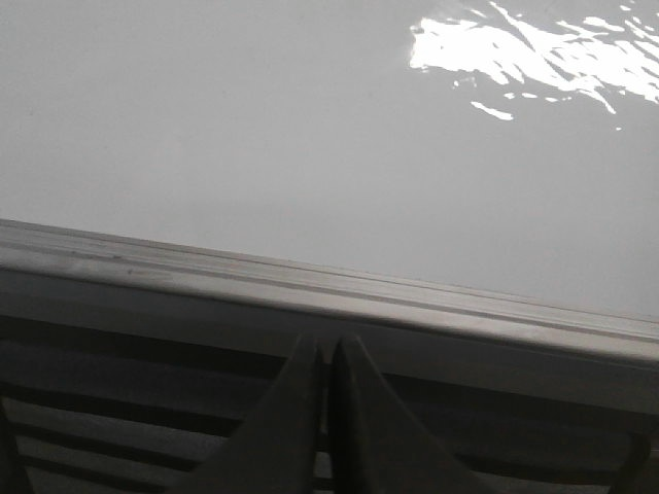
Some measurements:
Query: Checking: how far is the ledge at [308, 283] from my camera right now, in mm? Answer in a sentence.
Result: The ledge at [308, 283] is at a depth of 201 mm.
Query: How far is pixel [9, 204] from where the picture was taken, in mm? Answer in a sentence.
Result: The z-distance from the camera to pixel [9, 204] is 202 mm.
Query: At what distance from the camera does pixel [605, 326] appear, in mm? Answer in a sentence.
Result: Pixel [605, 326] lies at roughly 199 mm from the camera.
